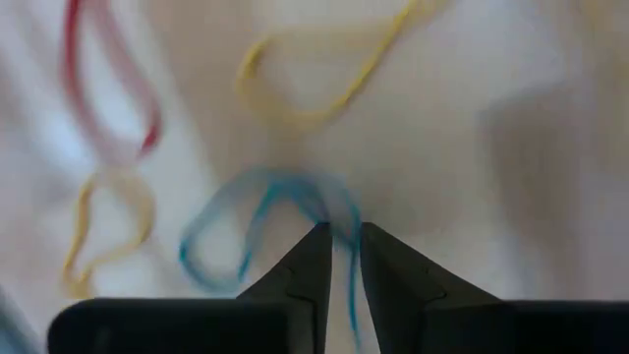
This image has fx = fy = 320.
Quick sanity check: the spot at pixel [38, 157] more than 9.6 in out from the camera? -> no
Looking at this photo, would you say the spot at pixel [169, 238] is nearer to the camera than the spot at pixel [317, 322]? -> no
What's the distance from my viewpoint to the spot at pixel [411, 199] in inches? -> 4.1 in
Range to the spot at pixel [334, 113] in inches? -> 4.0 in
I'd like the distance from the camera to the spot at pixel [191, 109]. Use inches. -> 4.3 in
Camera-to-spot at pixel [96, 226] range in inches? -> 5.4 in
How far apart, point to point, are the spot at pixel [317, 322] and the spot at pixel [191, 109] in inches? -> 3.2 in
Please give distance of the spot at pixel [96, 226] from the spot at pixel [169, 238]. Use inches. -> 1.4 in
